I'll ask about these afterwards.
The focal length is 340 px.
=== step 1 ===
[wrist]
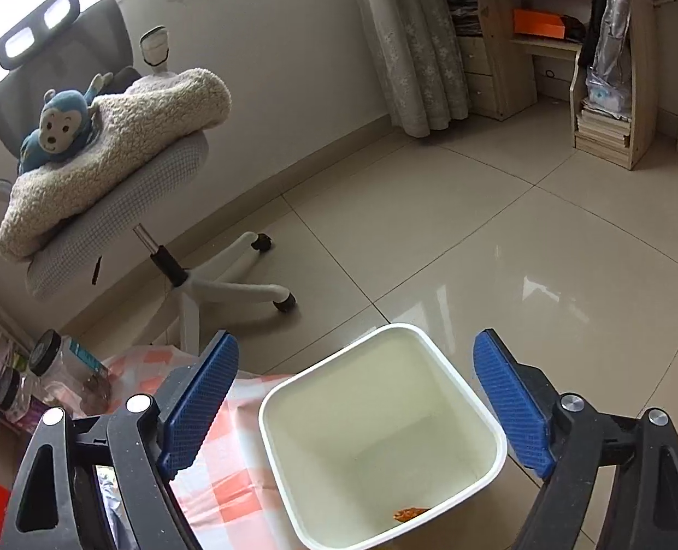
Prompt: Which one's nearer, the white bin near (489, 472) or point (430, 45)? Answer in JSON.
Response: {"estimate": "white bin near (489, 472)"}

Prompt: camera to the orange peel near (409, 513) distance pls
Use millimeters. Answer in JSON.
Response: {"estimate_mm": 393}

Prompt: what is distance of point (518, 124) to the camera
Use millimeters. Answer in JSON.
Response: {"estimate_mm": 1122}

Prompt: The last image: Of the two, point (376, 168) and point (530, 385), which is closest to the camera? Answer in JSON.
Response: {"estimate": "point (530, 385)"}

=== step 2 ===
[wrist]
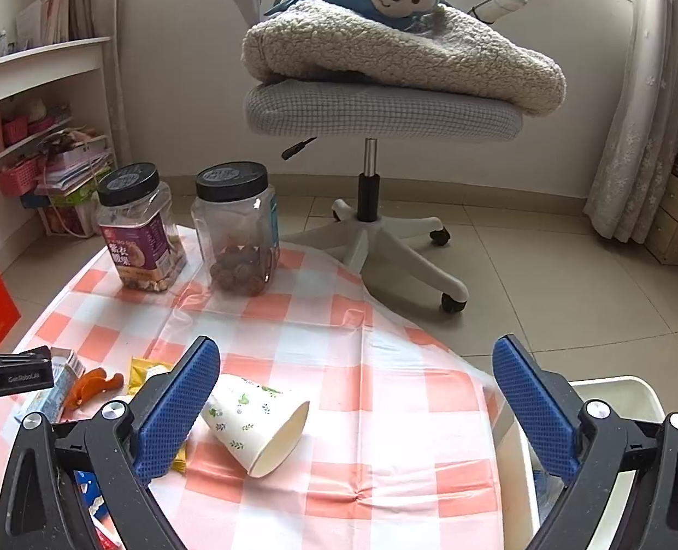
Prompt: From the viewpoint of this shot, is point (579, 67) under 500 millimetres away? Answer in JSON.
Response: {"estimate": false}

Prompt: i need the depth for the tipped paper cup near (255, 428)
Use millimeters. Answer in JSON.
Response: {"estimate_mm": 249}

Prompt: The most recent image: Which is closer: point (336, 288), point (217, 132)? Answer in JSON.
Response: {"estimate": "point (336, 288)"}

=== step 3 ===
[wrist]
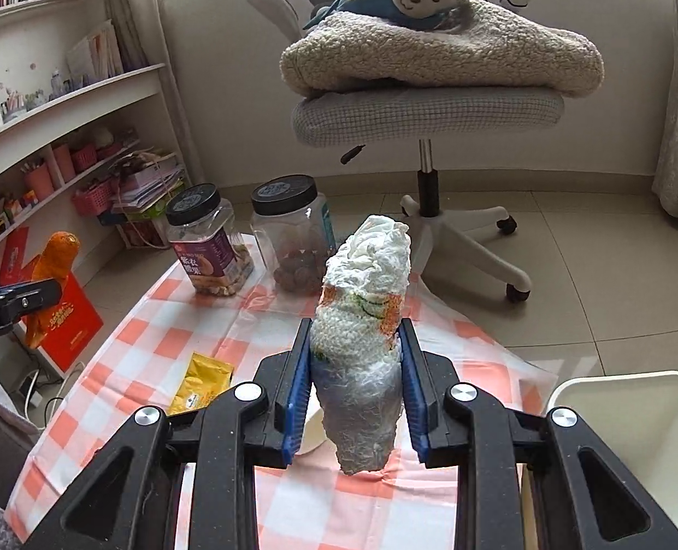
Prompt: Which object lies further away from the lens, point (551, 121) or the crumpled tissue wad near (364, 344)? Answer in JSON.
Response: {"estimate": "point (551, 121)"}

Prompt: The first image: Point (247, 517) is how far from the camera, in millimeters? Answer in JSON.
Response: {"estimate_mm": 295}

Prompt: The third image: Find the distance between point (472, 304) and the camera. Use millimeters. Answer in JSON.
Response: {"estimate_mm": 781}

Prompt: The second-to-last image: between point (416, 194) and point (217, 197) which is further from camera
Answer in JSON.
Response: {"estimate": "point (416, 194)"}

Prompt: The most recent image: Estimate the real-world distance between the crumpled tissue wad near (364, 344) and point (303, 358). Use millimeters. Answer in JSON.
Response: {"estimate_mm": 19}

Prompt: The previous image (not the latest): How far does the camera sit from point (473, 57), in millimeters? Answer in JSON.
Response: {"estimate_mm": 393}

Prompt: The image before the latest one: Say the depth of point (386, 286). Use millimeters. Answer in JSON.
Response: {"estimate_mm": 885}

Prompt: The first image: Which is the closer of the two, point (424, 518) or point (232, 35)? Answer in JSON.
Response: {"estimate": "point (424, 518)"}

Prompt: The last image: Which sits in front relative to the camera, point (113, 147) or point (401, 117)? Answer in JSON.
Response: {"estimate": "point (401, 117)"}

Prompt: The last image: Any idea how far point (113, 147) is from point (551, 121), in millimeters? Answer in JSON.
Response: {"estimate_mm": 1558}

